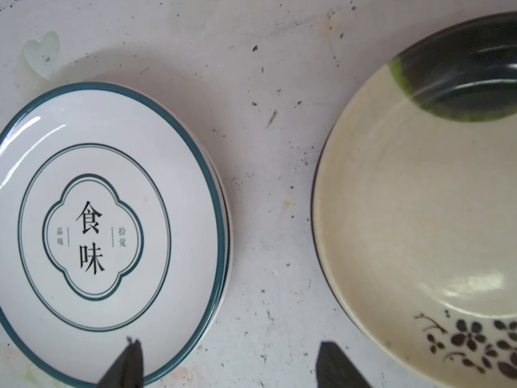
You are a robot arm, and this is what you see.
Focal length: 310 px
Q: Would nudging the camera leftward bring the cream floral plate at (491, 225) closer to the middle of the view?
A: no
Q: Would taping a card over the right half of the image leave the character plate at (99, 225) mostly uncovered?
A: yes
